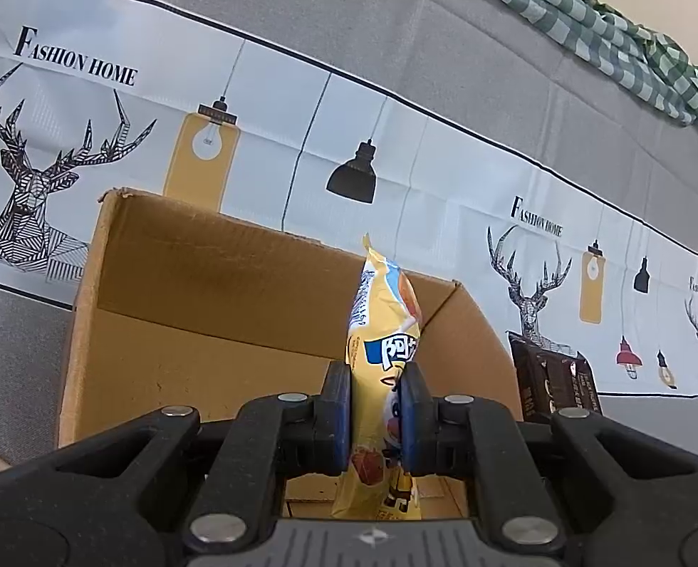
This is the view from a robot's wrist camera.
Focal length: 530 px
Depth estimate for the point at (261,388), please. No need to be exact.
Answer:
38 centimetres
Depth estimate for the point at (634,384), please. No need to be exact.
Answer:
78 centimetres
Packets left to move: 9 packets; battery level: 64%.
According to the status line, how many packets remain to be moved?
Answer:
There are 9 packets left to move.
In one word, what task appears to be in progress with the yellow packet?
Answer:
Grasping
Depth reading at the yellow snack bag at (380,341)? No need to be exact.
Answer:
13 centimetres
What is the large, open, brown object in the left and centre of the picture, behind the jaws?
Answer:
It is a cardboard box.
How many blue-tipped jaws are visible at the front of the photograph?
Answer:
There are two blue-tipped jaws.
